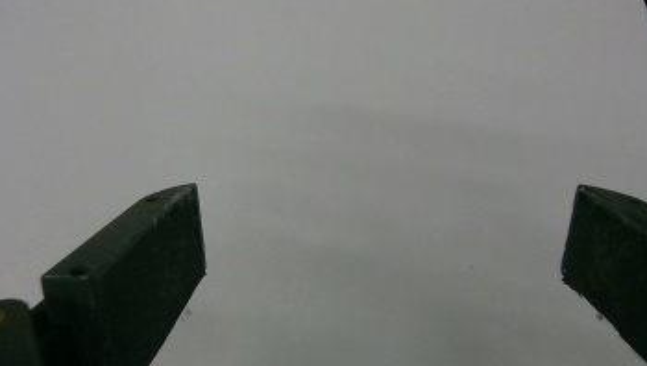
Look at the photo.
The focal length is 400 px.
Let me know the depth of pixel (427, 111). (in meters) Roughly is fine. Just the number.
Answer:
0.17
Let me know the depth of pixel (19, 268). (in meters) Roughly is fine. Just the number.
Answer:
0.14
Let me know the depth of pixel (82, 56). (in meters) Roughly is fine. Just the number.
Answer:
0.20
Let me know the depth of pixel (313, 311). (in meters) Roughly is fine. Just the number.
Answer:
0.13
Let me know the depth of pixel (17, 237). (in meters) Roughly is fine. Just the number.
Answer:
0.15
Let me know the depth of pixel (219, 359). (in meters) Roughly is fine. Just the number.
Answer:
0.12
